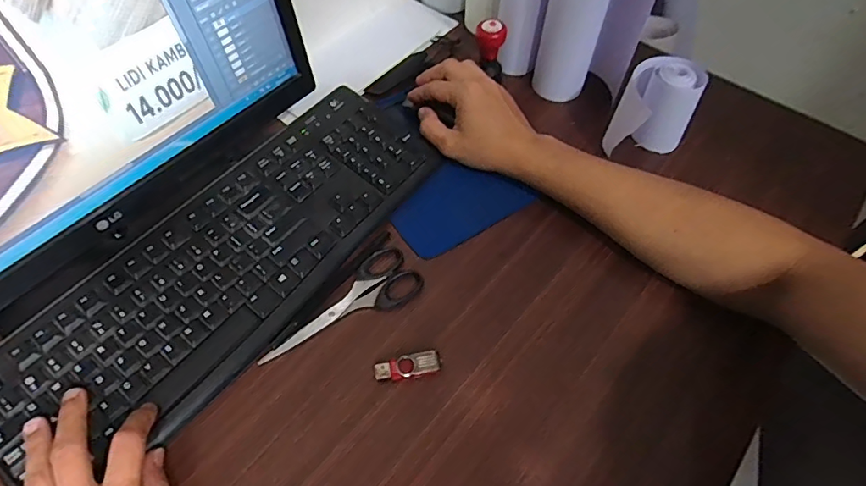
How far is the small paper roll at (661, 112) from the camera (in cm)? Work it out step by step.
Opposite edges: (655, 56), (610, 156)
True span across the view ~ 11.5 cm
Span in pixels = sqrt((655 - 610)**2 + (156 - 56)**2) = 110 px
Focal length ~ 500 px
Depth = focal length * true span / span in pixels = 500 * 11.5 / 110 = 52.3 cm
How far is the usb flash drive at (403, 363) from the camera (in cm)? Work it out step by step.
Opposite edges: (373, 373), (440, 360)
True span across the view ~ 5.6 cm
Span in pixels = sqrt((440 - 373)**2 + (373 - 360)**2) = 68 px
Depth = focal length * true span / span in pixels = 500 * 5.6 / 68 = 41.2 cm
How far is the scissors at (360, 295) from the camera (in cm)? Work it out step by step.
Opposite edges: (258, 365), (401, 251)
True span across the view ~ 16.0 cm
Span in pixels = sqrt((401 - 258)**2 + (365 - 251)**2) = 183 px
Depth = focal length * true span / span in pixels = 500 * 16.0 / 183 = 43.7 cm
